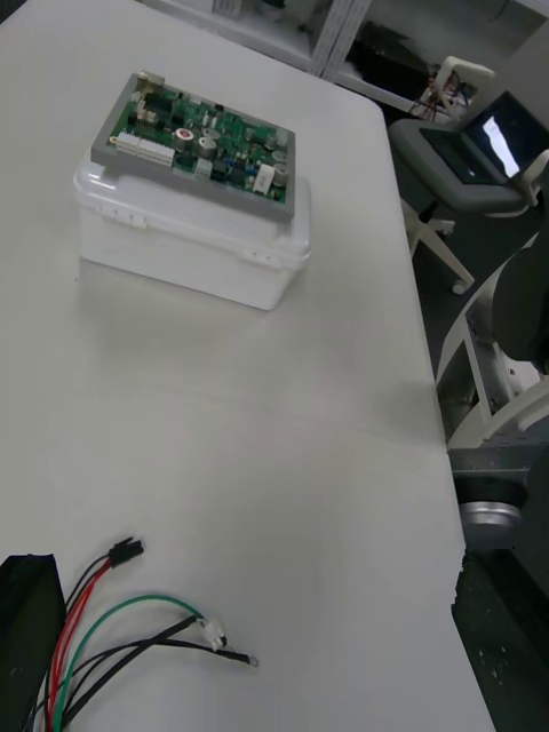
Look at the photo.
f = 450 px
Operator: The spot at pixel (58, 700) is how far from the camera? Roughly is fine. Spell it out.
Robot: twelve inches
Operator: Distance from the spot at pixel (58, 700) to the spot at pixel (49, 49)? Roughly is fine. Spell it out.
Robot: thirty-four inches
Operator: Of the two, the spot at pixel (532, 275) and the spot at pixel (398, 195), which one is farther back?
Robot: the spot at pixel (398, 195)
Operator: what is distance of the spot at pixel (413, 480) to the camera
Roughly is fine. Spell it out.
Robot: nineteen inches
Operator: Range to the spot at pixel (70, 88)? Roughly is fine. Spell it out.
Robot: twenty-seven inches
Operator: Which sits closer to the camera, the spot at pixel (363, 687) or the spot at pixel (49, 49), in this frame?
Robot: the spot at pixel (363, 687)
